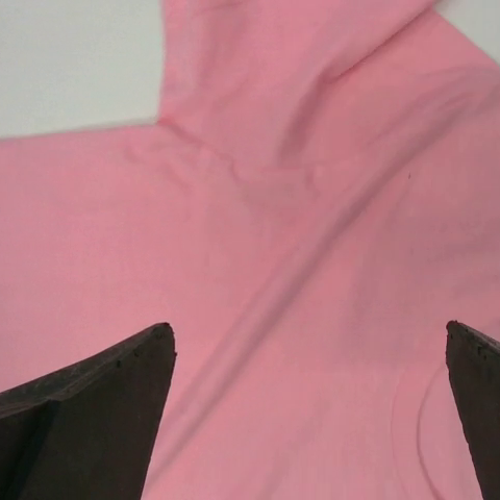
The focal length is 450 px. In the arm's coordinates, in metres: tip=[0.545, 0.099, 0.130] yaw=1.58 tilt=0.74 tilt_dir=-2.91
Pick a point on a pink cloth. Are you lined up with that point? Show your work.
Pink cloth: pixel (315, 219)
Where the gripper would land if lowered straight down: (353, 281)
Offset right in the image ≈ -0.024 m
Offset up in the image ≈ 0.036 m
Image right, in the arm's axes = (cos(yaw), sin(yaw)) = (cos(1.58), sin(1.58)) = (-0.009, 1.000)
Image up, in the arm's axes = (-sin(yaw), cos(yaw)) = (-1.000, -0.009)
Move = offset right × image right + offset up × image up = -0.024 × (-0.009, 1.000) + 0.036 × (-1.000, -0.009) = (-0.036, -0.024) m
New position = tip + move = (0.545, 0.099) + (-0.036, -0.024) = (0.509, 0.075) m
Length of the move = √((-0.036)² + (-0.024)²) = 0.043 m
Lined up (within 0.02 m)? 0.043 ≥ 0.02, so no
